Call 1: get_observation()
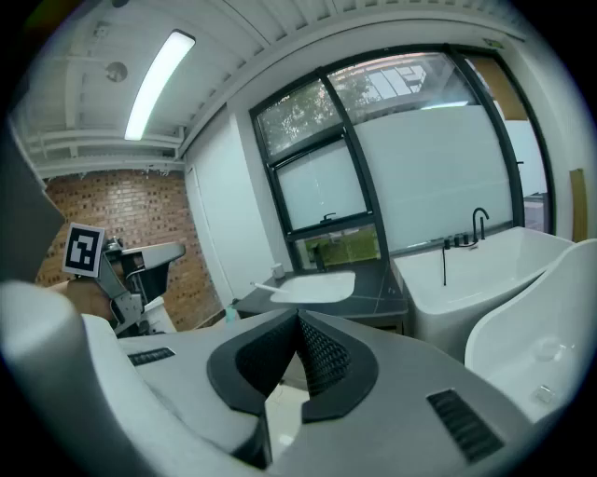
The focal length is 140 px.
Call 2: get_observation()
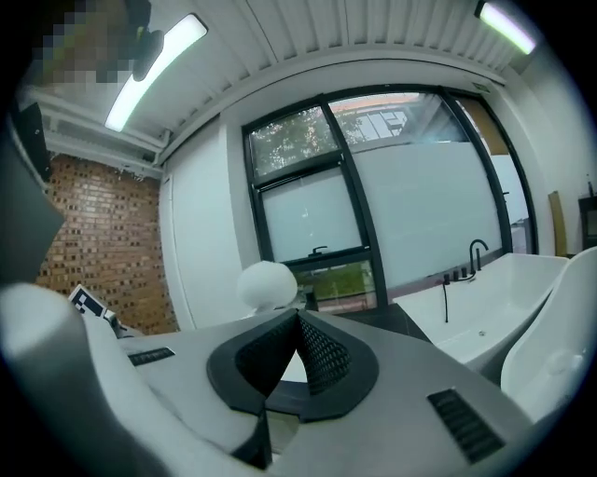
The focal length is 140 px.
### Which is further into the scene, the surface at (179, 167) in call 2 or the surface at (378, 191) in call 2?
The surface at (179, 167) in call 2.

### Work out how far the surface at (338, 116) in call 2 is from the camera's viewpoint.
141 cm.

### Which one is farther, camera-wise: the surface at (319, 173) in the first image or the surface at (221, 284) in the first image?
The surface at (221, 284) in the first image.

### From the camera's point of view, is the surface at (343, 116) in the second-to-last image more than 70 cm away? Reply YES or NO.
YES.

